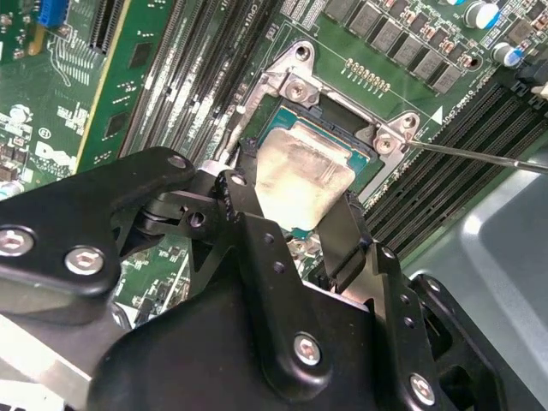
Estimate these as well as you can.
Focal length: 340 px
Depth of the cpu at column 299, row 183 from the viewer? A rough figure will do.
That's 15 cm.
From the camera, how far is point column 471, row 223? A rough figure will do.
Roughly 18 cm.
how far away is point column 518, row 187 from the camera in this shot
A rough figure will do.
Close to 16 cm.
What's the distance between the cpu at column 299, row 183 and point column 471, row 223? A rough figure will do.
My estimate is 10 cm.
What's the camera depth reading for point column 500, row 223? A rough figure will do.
Roughly 16 cm.
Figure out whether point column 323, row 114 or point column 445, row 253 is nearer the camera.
Closer: point column 323, row 114
